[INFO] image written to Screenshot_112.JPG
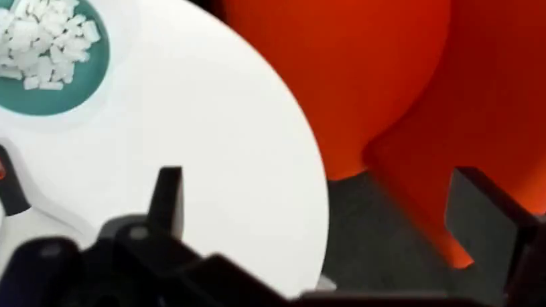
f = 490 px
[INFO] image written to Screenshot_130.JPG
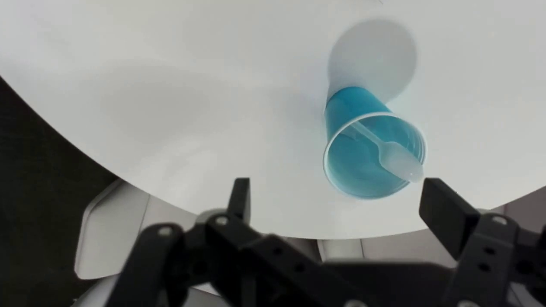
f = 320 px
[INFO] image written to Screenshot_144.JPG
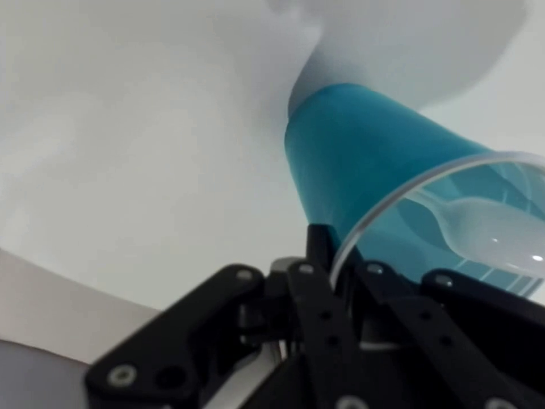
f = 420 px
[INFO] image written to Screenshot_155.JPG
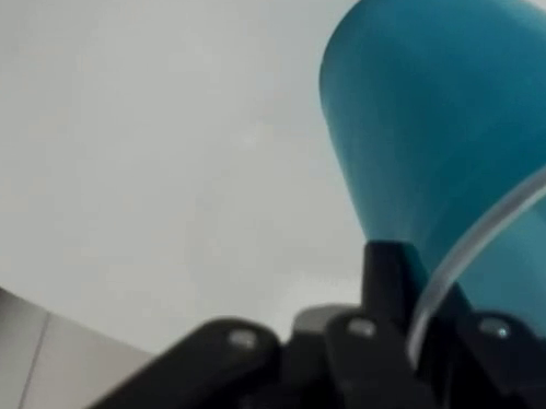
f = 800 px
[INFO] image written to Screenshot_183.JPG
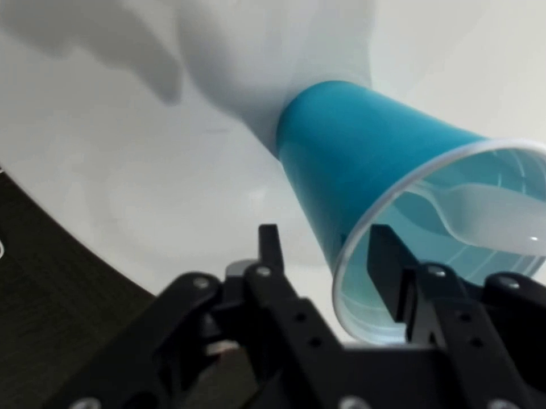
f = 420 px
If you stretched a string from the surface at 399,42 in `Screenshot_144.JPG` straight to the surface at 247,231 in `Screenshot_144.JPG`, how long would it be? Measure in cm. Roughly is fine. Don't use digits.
Sixteen centimetres.
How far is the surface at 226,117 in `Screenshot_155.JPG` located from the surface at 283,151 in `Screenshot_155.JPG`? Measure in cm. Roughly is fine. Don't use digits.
Three centimetres.
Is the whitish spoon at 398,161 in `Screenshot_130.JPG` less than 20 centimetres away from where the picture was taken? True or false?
False.
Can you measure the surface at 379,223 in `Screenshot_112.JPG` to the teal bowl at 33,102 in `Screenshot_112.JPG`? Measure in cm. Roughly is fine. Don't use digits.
One hundred fifty-two centimetres.
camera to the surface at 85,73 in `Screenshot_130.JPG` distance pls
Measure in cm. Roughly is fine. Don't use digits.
Thirty-seven centimetres.
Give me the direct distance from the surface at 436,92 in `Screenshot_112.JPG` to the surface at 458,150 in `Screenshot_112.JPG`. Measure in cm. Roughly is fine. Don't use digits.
Eighteen centimetres.
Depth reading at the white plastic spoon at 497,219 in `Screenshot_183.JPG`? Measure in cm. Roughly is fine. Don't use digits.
Seventeen centimetres.
